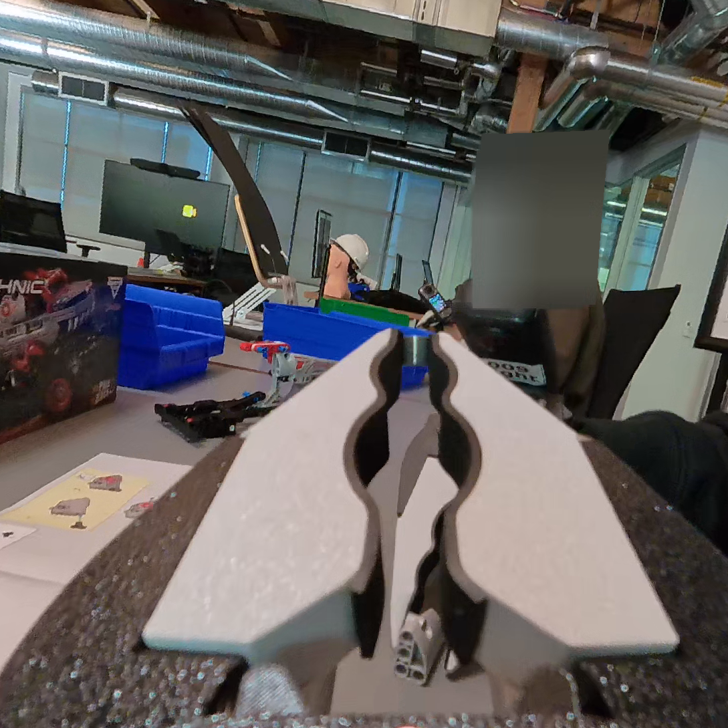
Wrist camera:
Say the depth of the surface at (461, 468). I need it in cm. 10 centimeters
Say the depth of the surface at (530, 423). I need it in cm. 10 centimeters
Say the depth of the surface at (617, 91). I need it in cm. 355 centimeters
